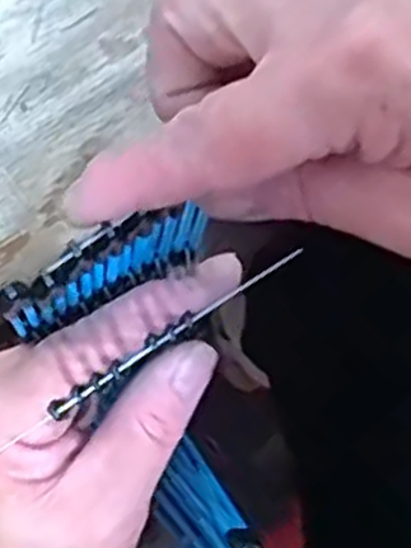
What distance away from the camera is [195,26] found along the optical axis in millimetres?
191

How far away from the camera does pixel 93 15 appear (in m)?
0.34

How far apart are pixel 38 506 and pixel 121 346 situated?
49 millimetres

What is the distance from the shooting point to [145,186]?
0.19 m

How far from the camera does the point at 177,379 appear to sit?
246 mm

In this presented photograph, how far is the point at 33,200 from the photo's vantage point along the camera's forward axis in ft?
1.06

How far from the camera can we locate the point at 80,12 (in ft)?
1.12

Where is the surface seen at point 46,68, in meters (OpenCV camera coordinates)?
(-0.061, -0.078, 0.335)

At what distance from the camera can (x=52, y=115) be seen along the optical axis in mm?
331

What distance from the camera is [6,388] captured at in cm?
23.3

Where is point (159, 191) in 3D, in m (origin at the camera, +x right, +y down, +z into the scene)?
(-0.010, -0.017, 0.186)

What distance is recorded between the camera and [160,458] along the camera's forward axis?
0.806 feet

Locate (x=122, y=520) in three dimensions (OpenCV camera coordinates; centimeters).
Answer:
(-2.3, 6.7, 24.3)
